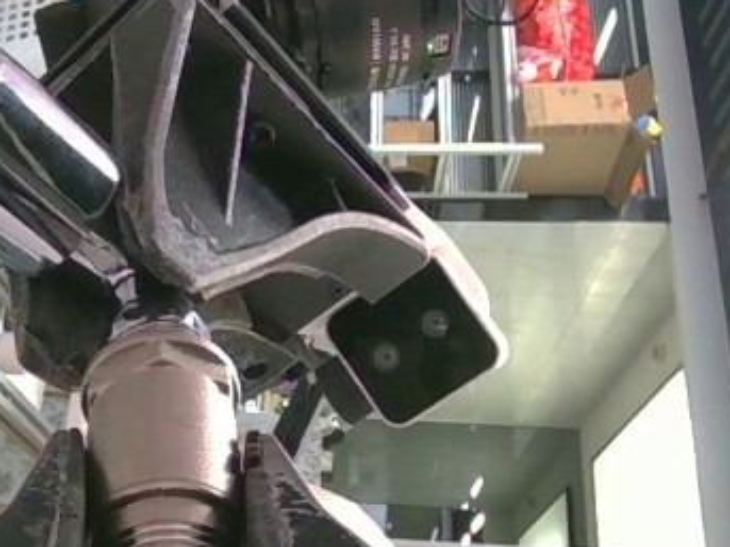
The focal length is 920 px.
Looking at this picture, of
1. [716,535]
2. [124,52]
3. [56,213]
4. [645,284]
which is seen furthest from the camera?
[645,284]

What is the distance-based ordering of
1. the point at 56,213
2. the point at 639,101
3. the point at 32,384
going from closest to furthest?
the point at 56,213, the point at 32,384, the point at 639,101

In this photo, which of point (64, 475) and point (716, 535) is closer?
point (64, 475)

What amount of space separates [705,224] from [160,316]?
4.360m

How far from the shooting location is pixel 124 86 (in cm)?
17.9

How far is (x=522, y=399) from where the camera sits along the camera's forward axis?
16.235 ft

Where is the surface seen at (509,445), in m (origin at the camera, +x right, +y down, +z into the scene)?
(0.714, 0.884, 4.840)

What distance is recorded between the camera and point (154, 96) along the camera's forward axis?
0.170 meters

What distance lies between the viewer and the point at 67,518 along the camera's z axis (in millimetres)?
99

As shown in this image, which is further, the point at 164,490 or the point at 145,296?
the point at 145,296

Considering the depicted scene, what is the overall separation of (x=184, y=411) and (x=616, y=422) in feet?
16.645

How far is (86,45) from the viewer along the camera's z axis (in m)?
0.208

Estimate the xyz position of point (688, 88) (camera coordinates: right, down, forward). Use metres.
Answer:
(1.397, -0.811, 4.475)

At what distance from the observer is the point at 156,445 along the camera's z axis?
0.121 m

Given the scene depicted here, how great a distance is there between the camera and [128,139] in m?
0.165

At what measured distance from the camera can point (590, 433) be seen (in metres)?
4.994

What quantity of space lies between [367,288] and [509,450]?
15.494 feet

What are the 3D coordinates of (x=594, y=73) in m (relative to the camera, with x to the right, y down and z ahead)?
(0.967, -0.862, 4.317)

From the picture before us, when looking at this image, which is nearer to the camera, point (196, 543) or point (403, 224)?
point (196, 543)

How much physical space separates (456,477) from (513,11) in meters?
2.245

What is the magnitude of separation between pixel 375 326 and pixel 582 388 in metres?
4.746

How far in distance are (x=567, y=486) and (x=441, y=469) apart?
613mm

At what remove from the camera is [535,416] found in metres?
5.001
